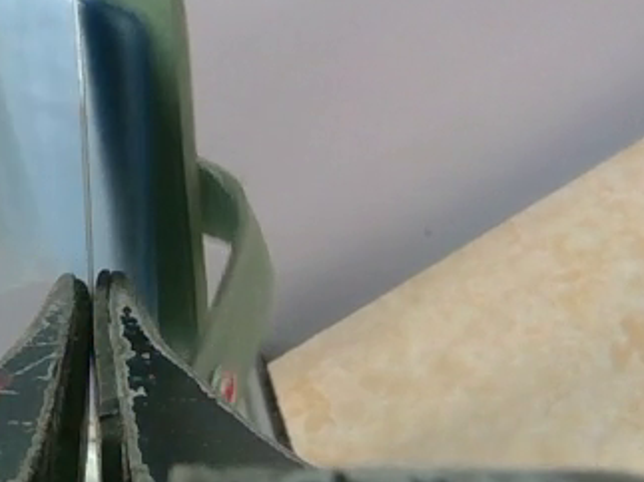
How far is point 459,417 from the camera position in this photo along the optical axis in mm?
700

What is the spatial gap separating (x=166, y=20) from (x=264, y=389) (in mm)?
740

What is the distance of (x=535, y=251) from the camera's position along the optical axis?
802 millimetres

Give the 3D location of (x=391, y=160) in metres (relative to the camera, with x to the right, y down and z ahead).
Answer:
(0.063, -0.079, 0.866)

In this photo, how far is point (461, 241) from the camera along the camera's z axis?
0.919 metres

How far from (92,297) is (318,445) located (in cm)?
64.3

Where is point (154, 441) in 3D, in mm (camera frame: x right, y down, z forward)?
(-15, 18, 79)

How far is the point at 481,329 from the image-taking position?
2.500ft

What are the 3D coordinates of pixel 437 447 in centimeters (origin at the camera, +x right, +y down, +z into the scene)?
(8.0, 15.1, 68.8)

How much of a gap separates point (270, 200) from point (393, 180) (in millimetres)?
121

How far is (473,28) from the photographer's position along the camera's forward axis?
82.5 cm

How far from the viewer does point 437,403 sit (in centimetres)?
72.4

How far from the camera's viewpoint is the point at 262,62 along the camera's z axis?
2.617 feet

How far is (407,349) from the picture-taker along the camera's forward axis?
30.99 inches

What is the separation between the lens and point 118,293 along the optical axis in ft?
0.413

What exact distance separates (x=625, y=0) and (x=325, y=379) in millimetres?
436

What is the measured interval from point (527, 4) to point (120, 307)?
770 millimetres

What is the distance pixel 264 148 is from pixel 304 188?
2.30 inches
